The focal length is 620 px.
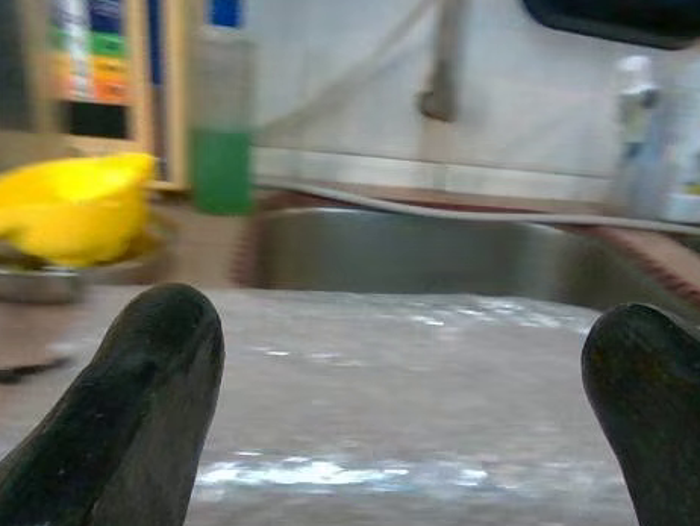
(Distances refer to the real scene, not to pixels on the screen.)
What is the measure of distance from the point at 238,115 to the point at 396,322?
29.9 cm

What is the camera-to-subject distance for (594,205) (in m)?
0.809

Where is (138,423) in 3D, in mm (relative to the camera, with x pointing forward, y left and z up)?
(67, 23, -18)

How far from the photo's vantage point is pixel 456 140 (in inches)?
30.66

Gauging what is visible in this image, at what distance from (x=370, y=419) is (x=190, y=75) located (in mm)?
402

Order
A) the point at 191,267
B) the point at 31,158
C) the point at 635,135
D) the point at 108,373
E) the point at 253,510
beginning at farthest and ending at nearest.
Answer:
the point at 635,135
the point at 31,158
the point at 191,267
the point at 253,510
the point at 108,373

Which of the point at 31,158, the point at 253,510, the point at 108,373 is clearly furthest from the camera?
the point at 31,158

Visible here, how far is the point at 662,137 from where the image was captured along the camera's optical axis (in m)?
0.769

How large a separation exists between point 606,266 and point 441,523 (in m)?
0.490

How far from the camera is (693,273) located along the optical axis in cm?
58.2

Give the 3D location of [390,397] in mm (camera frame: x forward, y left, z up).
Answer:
(295, -20, -67)

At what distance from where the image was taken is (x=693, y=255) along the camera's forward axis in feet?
2.121

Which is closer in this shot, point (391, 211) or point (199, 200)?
point (199, 200)

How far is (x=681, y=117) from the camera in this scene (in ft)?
2.434

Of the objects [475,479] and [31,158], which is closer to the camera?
[475,479]

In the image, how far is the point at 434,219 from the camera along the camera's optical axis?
0.717 m

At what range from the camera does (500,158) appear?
2.597 ft

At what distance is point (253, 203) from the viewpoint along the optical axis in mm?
635

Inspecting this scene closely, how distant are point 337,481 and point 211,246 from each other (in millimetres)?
312

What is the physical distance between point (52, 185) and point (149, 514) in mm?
454

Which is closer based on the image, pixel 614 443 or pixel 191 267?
pixel 614 443

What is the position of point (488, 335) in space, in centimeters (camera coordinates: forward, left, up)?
(35.7, -8.2, -4.3)
